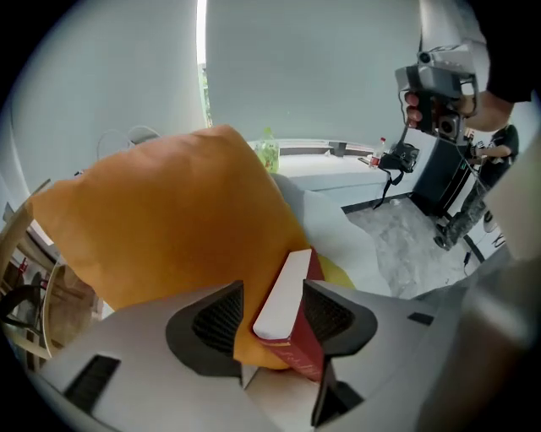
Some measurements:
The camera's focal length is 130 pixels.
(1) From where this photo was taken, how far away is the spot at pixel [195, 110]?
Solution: around 17.4 in
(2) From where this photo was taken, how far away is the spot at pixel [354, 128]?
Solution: around 26.9 in
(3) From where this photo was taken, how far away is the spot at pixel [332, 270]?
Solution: around 17.3 in
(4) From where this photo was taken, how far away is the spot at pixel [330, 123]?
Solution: around 24.9 in
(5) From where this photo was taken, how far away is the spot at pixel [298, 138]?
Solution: around 25.7 in
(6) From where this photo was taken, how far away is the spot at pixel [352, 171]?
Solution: around 27.1 in
